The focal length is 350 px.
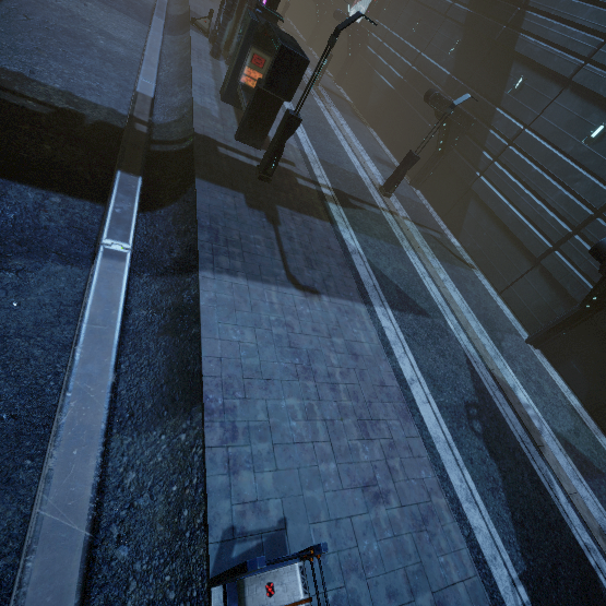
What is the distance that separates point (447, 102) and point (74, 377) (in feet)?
67.5

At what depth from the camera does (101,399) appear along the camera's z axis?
566 cm

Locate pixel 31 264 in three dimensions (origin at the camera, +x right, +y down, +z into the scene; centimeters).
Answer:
(-564, -80, 726)

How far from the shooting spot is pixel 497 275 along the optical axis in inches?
679

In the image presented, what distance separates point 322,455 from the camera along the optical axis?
6587mm

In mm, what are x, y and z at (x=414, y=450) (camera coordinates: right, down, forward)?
(2443, 3214, 7807)

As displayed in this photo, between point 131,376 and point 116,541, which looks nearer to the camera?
point 116,541

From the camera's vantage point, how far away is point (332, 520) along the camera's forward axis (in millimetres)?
5932

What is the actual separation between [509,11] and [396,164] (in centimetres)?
974

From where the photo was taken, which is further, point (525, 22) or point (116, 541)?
point (525, 22)

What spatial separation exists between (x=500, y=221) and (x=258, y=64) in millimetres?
13653

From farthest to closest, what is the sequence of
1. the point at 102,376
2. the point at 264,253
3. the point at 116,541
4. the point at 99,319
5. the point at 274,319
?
1. the point at 264,253
2. the point at 274,319
3. the point at 99,319
4. the point at 102,376
5. the point at 116,541

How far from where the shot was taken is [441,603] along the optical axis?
5978 mm

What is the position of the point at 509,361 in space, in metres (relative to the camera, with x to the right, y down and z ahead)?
(7.58, 2.14, 12.89)

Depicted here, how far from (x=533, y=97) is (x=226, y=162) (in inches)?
628

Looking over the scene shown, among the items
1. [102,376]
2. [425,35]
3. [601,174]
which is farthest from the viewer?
[425,35]

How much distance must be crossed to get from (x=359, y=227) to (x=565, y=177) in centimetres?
962

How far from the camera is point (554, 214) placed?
15271mm

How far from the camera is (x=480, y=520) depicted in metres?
7.50

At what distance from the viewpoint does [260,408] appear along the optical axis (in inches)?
258

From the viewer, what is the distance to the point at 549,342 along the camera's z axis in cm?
1454

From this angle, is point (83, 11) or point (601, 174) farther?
point (83, 11)

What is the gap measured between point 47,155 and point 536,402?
1684 centimetres
